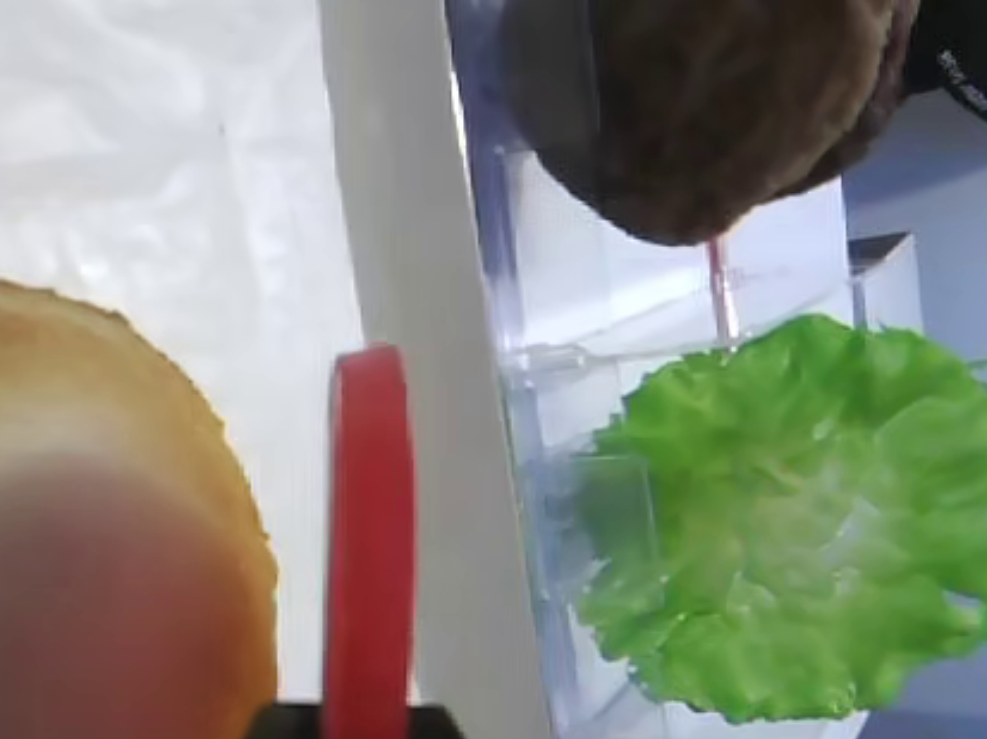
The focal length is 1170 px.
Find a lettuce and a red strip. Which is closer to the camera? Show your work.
Lettuce: pixel (856, 503), depth ≈ 30.4 cm
Red strip: pixel (374, 563), depth ≈ 9.9 cm
Comparison: 9.9 < 30.4
Closer to the camera: red strip
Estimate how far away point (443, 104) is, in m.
0.233
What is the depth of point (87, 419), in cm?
15.1
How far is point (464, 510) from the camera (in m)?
0.251
